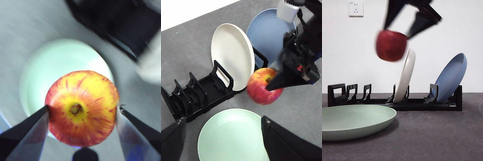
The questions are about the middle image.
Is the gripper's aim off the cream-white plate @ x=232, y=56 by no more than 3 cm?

no

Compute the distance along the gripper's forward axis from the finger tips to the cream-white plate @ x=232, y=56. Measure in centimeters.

43.7 cm

